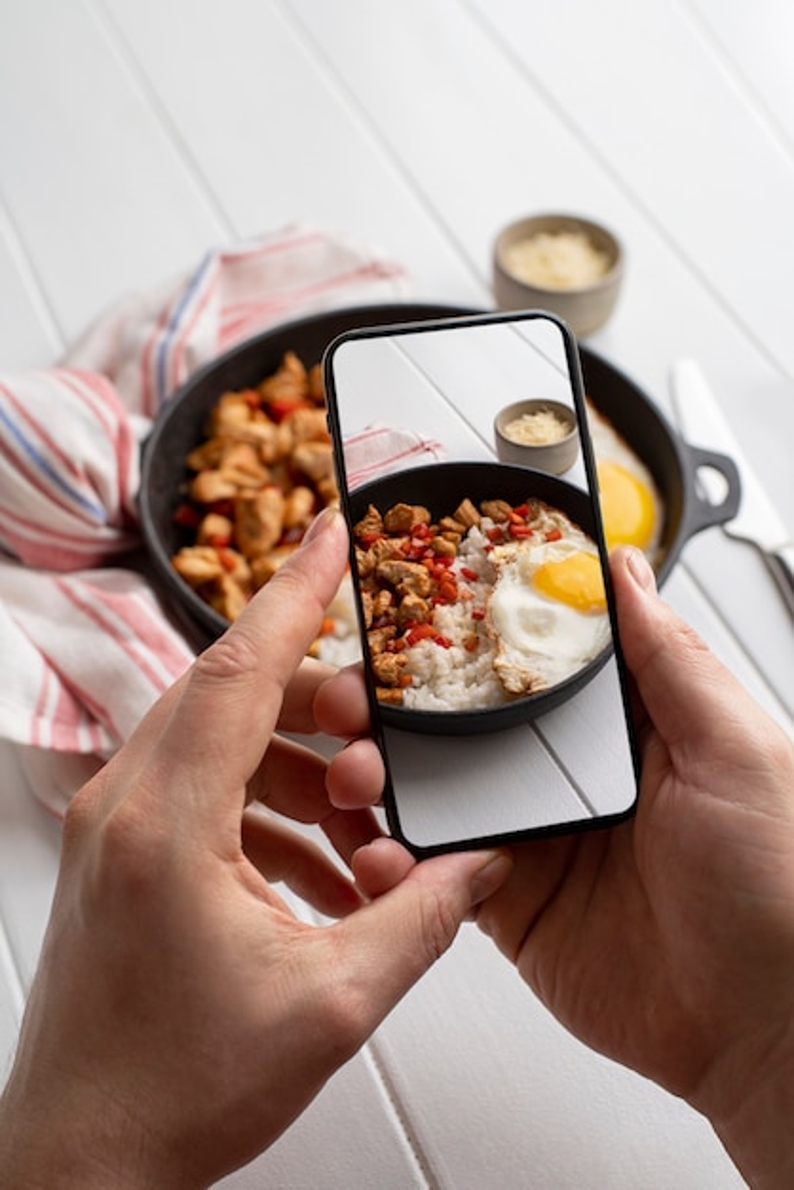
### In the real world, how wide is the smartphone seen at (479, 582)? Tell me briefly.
About 3.0in, judging by the image.

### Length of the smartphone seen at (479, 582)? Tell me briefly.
Probably 6.3in.

